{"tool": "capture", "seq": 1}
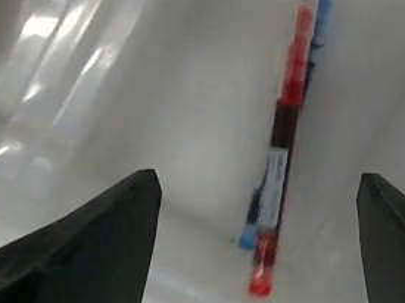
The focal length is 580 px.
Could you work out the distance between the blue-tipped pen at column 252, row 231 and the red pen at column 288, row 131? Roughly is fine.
Looks like 46 mm.
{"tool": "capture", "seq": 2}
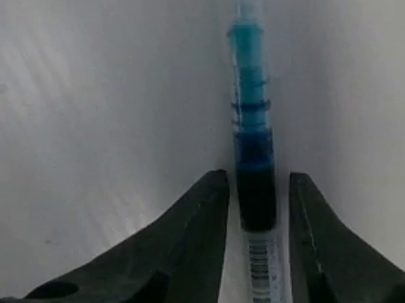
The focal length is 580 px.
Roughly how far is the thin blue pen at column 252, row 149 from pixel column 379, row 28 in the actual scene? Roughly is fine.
~42 mm
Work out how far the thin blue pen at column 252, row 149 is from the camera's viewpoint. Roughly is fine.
It's roughly 141 mm from the lens.
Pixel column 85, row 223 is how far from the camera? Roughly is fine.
About 156 mm.
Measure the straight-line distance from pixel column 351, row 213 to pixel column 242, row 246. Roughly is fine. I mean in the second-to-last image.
I'd say 50 mm.
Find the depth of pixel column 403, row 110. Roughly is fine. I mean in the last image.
Somewhere near 141 mm.
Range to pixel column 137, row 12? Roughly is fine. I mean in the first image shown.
It's roughly 166 mm from the lens.
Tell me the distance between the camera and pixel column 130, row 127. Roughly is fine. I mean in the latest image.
It's about 146 mm away.
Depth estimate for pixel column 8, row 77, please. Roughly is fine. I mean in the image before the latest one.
Close to 251 mm.
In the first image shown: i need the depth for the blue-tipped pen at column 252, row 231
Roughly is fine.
Close to 251 mm.
